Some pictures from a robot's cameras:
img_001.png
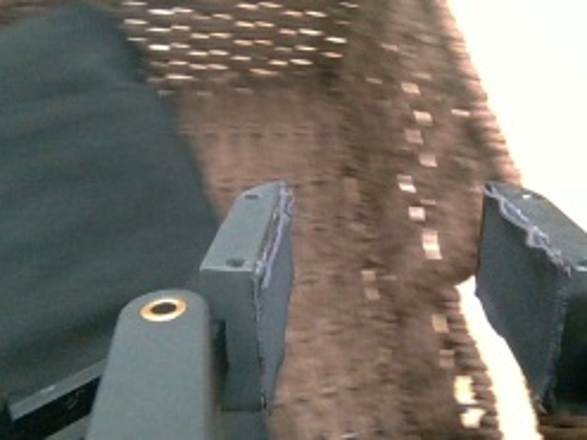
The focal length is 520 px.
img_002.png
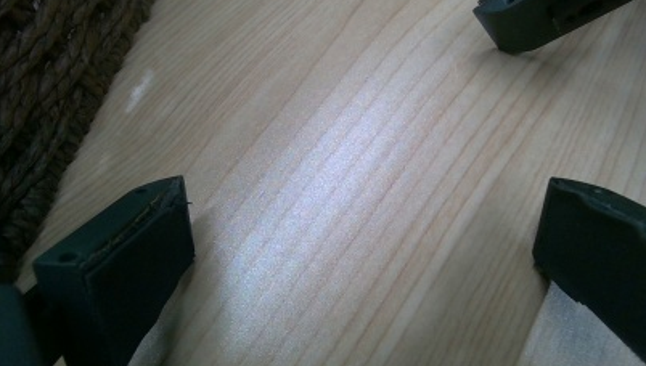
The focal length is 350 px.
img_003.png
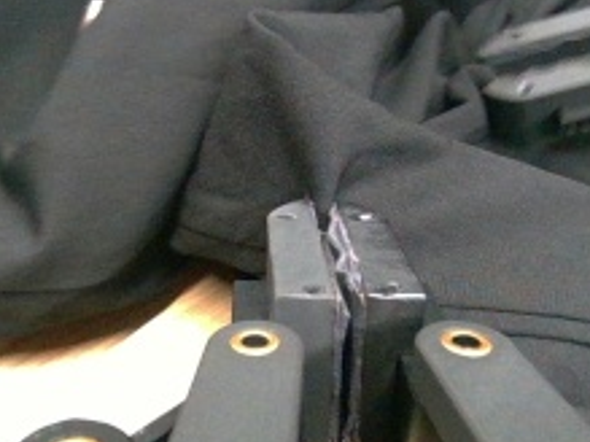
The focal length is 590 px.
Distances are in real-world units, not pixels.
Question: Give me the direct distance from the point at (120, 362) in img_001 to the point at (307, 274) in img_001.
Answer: Best guess: 19.2 centimetres.

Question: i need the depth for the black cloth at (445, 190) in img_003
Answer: About 13.2 centimetres from the camera.

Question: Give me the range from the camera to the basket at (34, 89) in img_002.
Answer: About 10.3 centimetres.

